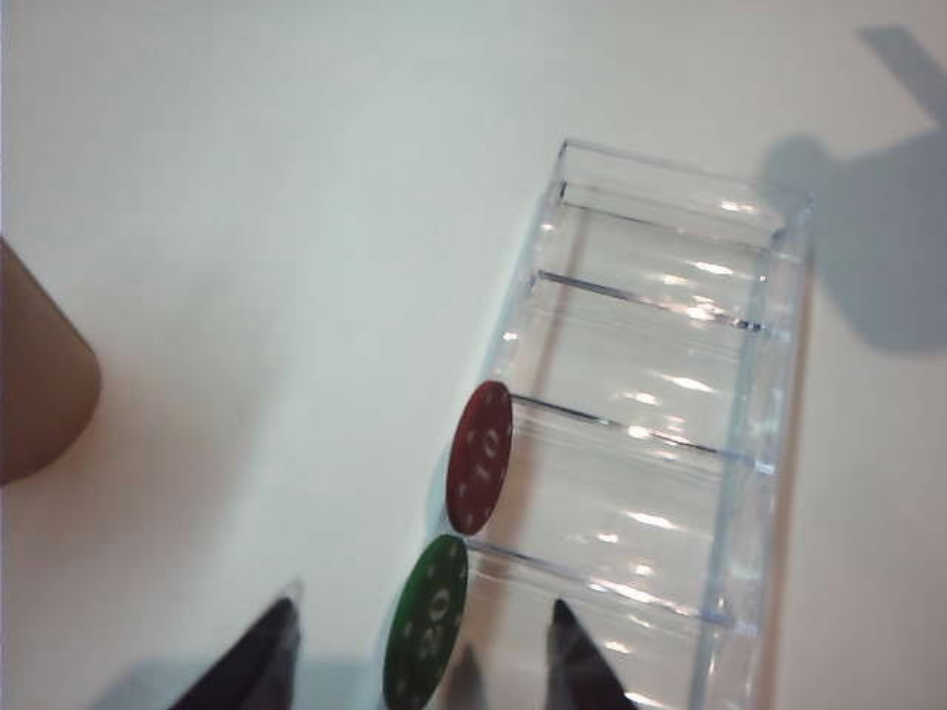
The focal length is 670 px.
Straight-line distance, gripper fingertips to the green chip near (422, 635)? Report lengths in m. around 0.05 m
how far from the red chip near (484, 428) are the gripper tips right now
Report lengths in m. around 0.07 m
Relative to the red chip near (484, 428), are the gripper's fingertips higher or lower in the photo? lower
